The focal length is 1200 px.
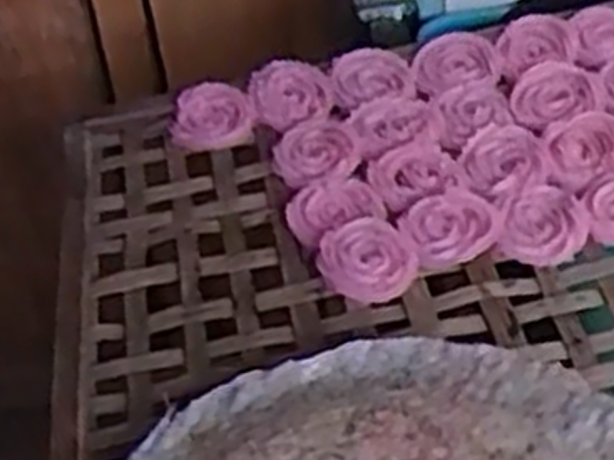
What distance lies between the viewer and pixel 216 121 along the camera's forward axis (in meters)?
1.106

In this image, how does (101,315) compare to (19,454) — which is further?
(19,454)

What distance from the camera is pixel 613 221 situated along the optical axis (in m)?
0.913

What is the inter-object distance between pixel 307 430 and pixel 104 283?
264 mm

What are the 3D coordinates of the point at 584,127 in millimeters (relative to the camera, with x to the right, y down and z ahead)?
(232, -85, 1001)

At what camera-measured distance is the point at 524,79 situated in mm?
1067

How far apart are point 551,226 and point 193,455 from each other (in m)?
0.333

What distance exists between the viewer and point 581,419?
2.444 feet

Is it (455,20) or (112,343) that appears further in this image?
(455,20)

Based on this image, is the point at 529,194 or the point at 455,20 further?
the point at 455,20

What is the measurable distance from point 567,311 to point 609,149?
174mm

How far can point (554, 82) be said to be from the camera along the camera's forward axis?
1.054 metres

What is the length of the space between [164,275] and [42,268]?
84.4 cm

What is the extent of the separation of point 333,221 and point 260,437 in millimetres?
242

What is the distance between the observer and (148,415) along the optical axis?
83.9 cm

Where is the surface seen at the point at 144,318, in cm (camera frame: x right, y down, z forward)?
(-12.5, 6.8, 92.7)

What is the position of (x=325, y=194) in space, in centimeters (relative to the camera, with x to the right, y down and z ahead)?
(1.5, -2.9, 99.4)

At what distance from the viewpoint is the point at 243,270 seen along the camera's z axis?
0.959 meters

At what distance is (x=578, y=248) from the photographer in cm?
90.2

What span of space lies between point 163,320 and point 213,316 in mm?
40

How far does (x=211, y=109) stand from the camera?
110.7 centimetres

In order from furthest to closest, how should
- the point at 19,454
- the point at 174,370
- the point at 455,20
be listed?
the point at 19,454 > the point at 455,20 > the point at 174,370

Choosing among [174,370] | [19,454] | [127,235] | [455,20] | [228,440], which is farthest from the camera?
[19,454]
